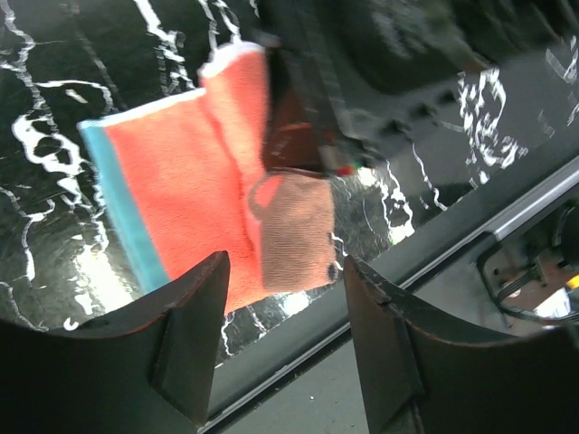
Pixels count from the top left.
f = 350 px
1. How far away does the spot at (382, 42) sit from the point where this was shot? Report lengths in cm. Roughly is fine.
10 centimeters
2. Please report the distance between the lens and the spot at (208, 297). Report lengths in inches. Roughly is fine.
5 inches
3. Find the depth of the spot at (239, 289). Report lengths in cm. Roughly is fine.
23 centimeters
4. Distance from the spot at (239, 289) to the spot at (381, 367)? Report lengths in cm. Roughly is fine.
15 centimeters
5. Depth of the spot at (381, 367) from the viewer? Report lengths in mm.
92 millimeters
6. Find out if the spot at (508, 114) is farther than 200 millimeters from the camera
yep
